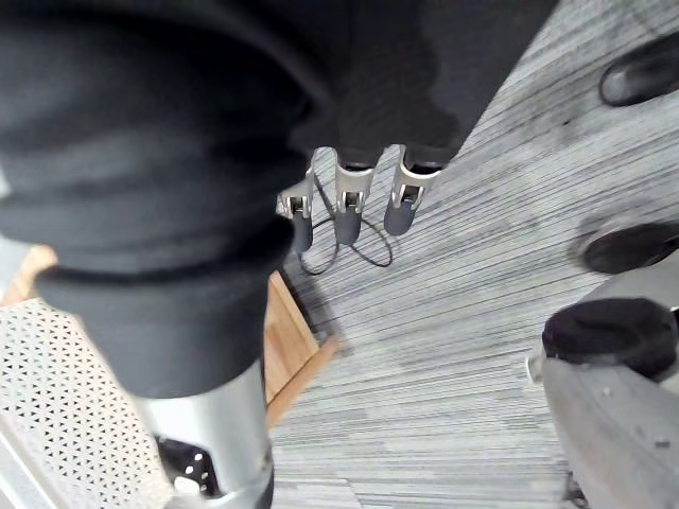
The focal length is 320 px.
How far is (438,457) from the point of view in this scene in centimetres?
80.3

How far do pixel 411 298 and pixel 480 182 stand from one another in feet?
0.87

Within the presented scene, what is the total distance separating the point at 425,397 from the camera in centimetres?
76.0

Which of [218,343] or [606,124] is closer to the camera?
[218,343]

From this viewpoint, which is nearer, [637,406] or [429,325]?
[637,406]

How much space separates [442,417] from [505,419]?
0.13 metres

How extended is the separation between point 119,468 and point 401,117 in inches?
22.36

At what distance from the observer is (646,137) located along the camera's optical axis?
0.45 meters

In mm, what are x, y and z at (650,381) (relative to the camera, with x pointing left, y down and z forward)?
(-167, 59, 165)

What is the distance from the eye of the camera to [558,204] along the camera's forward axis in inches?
20.54

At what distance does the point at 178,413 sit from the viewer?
0.07 metres

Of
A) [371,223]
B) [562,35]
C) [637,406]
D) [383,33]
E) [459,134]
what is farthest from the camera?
[371,223]

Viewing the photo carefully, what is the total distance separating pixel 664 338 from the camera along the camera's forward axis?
171mm

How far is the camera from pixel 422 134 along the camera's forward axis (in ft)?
0.24

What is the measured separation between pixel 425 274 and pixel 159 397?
2.092ft

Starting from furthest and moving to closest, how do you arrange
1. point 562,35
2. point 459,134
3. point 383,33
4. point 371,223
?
1. point 371,223
2. point 562,35
3. point 459,134
4. point 383,33

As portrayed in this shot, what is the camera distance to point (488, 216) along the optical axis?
0.57m

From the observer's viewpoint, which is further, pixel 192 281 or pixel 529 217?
pixel 529 217

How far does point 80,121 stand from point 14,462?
0.56 meters

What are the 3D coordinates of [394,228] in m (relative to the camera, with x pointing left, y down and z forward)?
(-0.033, -0.021, 0.170)

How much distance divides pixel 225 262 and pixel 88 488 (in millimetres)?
534

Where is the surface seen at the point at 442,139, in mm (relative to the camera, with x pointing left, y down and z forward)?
(-27, -31, 76)

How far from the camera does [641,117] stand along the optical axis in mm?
445
